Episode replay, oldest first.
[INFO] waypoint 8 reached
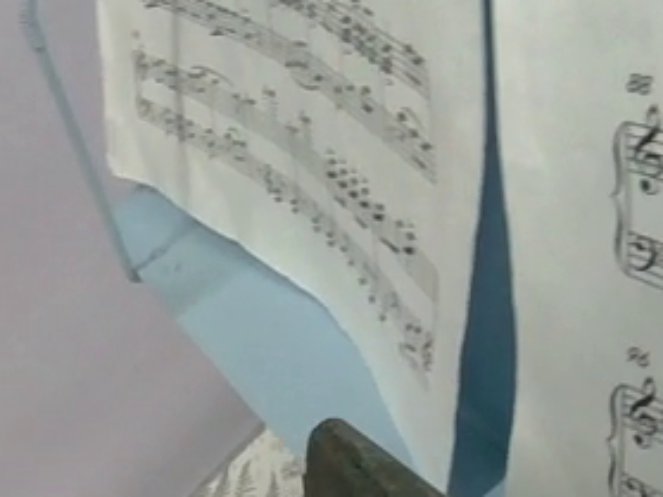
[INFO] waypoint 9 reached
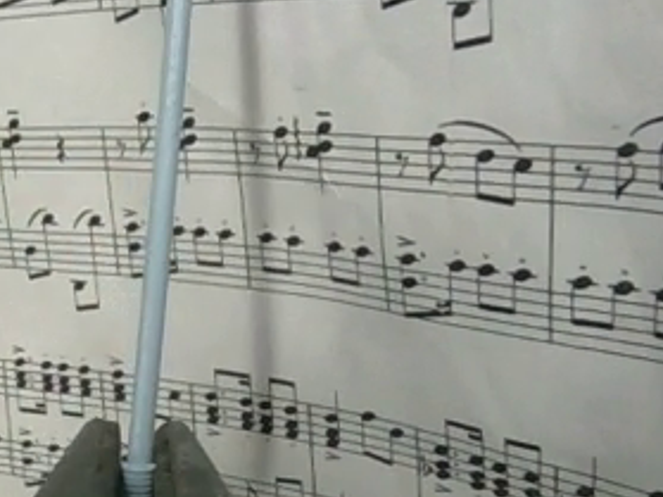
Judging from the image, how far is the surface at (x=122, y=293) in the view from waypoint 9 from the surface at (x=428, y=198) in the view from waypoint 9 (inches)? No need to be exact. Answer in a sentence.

It comes to 2 inches.

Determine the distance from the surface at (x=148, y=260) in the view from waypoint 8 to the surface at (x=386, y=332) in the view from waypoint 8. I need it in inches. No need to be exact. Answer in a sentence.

My estimate is 5 inches.

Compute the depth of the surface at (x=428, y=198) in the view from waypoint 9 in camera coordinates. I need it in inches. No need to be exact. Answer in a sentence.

It's about 6 inches away.

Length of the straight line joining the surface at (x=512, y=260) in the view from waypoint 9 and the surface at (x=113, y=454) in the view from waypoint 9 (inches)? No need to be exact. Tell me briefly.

2 inches

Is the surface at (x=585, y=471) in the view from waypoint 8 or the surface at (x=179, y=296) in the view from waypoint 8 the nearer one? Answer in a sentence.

The surface at (x=585, y=471) in the view from waypoint 8 is closest.

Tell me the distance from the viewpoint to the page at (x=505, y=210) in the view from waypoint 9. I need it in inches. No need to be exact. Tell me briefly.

About 6 inches from the camera.

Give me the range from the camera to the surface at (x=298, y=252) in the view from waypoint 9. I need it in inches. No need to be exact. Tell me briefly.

6 inches, roughly.

